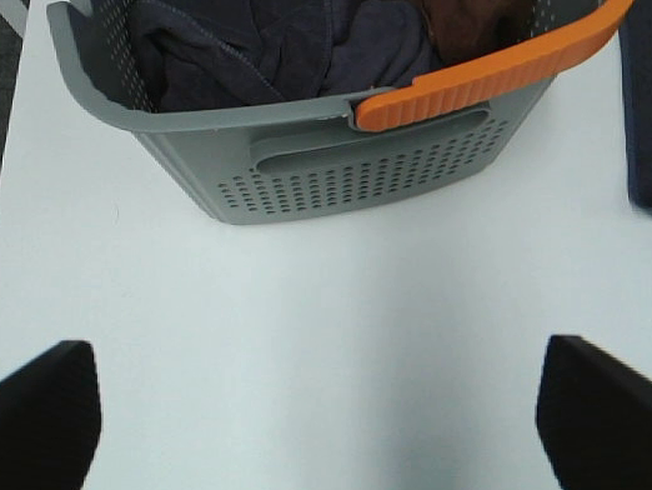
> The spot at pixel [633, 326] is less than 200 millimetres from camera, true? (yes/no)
no
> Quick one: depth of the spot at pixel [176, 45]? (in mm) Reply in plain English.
The spot at pixel [176, 45] sits 392 millimetres from the camera.
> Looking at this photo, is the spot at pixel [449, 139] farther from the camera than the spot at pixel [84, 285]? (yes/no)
no
